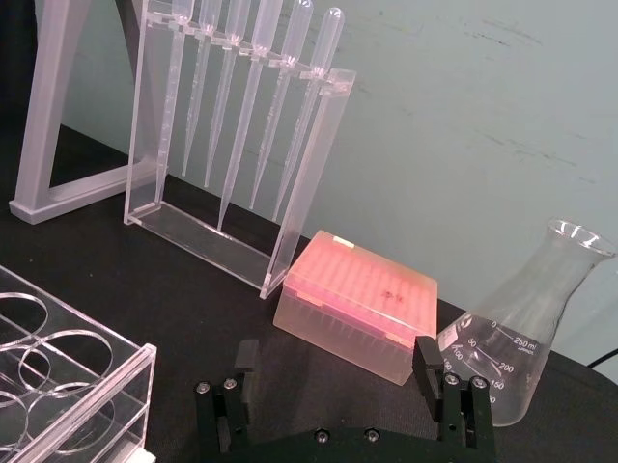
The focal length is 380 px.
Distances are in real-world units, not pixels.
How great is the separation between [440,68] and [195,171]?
1.691ft

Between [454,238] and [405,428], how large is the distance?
0.49m

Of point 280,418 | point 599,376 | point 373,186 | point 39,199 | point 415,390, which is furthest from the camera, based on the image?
point 373,186

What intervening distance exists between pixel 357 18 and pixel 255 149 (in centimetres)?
29.5

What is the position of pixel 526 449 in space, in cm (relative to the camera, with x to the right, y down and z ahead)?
(15.9, 15.8, 27.4)

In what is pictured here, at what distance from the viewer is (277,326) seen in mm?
301

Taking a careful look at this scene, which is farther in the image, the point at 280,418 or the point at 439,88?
the point at 439,88

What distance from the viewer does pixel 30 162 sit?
11.92 inches

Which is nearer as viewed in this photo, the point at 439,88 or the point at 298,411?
the point at 298,411

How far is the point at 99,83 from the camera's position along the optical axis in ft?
2.63

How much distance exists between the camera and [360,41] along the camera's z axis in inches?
23.60

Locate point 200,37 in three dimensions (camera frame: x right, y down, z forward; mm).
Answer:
(-78, -141, 272)

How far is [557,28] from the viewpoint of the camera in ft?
1.70

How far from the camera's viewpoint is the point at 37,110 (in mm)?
291

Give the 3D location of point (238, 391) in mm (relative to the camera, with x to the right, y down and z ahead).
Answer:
(-25, 56, 134)

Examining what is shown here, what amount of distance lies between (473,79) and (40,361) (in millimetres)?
621

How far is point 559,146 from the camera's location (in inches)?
22.65

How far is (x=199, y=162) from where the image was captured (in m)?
0.80

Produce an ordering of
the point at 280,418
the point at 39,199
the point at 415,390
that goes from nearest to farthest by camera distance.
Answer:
1. the point at 280,418
2. the point at 415,390
3. the point at 39,199

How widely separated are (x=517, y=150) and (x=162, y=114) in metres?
0.53

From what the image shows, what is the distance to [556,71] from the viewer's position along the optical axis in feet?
1.77

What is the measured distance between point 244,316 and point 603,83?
58.3 centimetres

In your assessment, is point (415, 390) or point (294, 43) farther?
point (415, 390)
